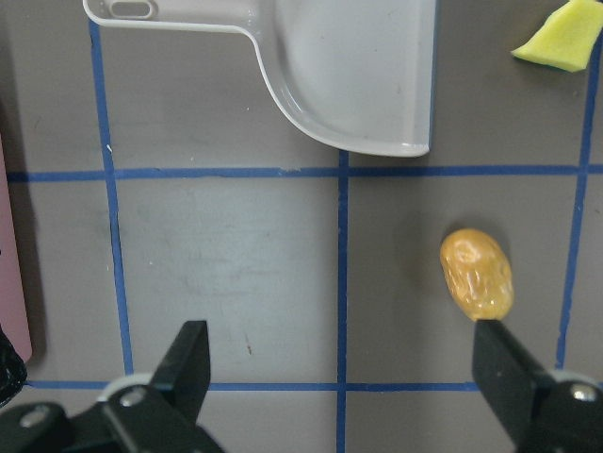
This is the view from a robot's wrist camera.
the spot at (308, 225) camera distance - 45.7 cm.
distance from the spot at (304, 78) to the spot at (101, 301) - 32.0 cm.
camera range to the spot at (52, 293) - 47.8 cm.
distance the spot at (303, 19) to the spot at (168, 400) - 38.8 cm.
closest to lens, the spot at (303, 19) or the spot at (101, 301) - The spot at (303, 19).
